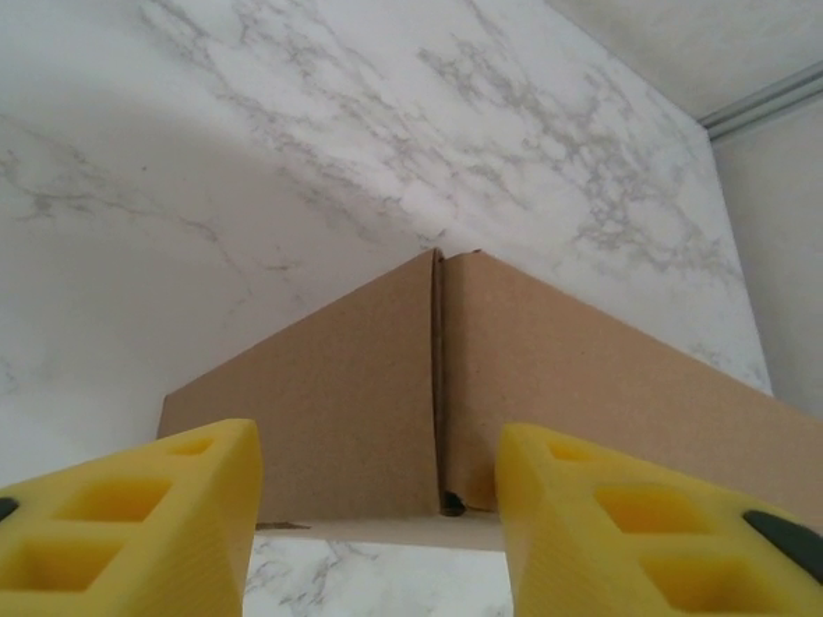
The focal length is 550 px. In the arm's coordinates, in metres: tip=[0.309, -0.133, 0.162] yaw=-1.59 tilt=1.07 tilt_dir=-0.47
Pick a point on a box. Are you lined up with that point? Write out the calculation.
Box: at (488, 380)
Where the gripper would land if it went straight down: (132, 476)
Error right in the image ≈ 0.021 m
Error up in the image ≈ 0.014 m
Image right, in the arm's axes = (cos(yaw), sin(yaw)) = (cos(-1.59), sin(-1.59)) = (-0.019, -1.000)
Image up, in the arm's axes = (-sin(yaw), cos(yaw)) = (1.000, -0.019)
Move = error right × image right + error up × image up = 0.021 × (-0.019, -1.000) + 0.014 × (1.000, -0.019) = (0.014, -0.021) m
Target = tip + move = (0.309, -0.133) + (0.014, -0.021) = (0.323, -0.154) m
Length of the move = √(0.014² + (-0.021)²) = 0.025 m
Lined up (within 0.02 m)? 0.025 ≥ 0.02, so no
